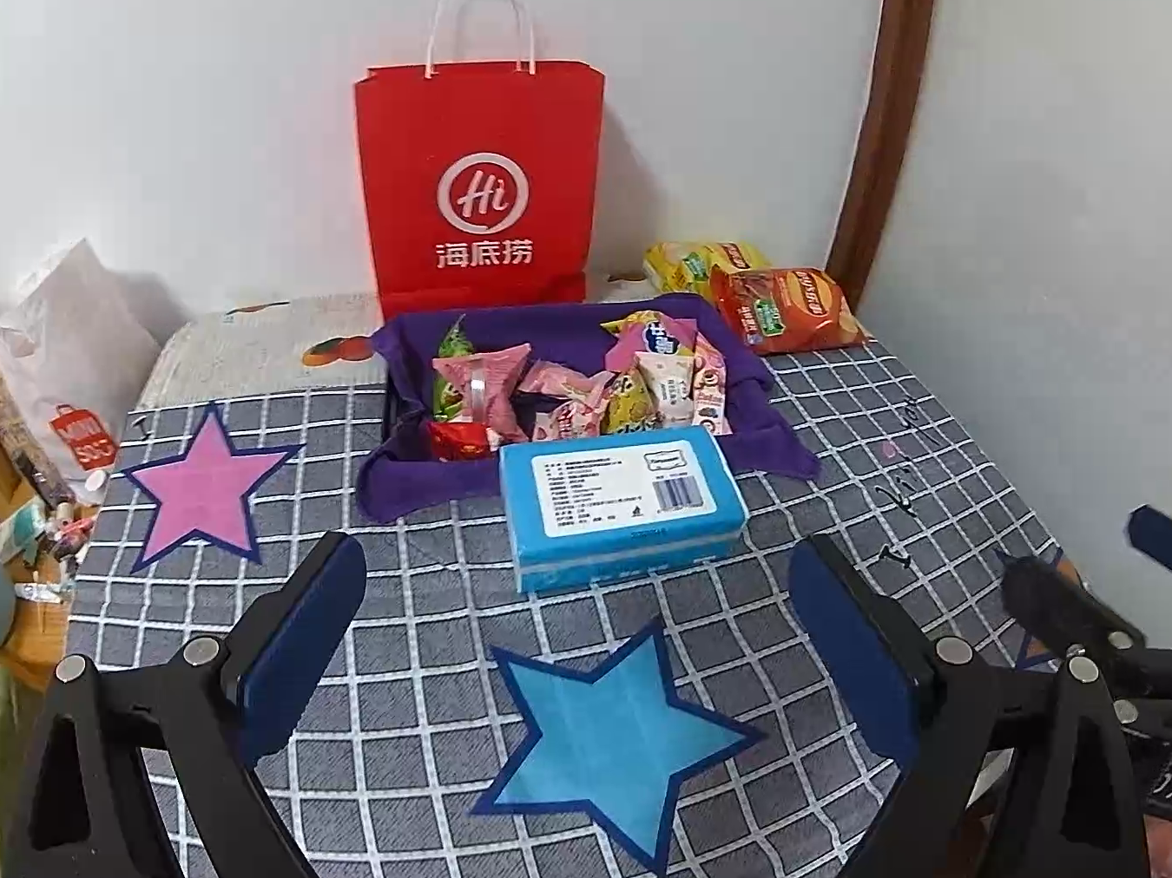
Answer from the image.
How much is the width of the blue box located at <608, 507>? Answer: About 9.8 cm.
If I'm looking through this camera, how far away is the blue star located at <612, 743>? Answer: About 26.1 cm.
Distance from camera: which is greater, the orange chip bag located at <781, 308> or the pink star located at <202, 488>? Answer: The orange chip bag.
